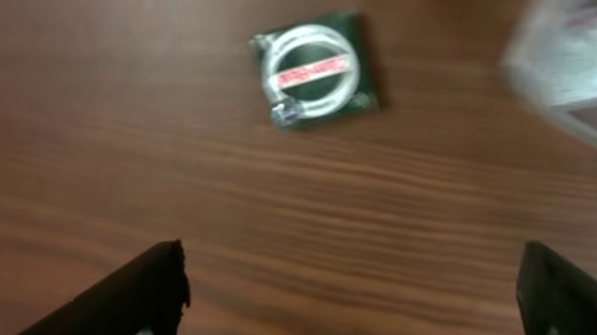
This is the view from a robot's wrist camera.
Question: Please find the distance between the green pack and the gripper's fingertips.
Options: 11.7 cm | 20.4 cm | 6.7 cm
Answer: 20.4 cm

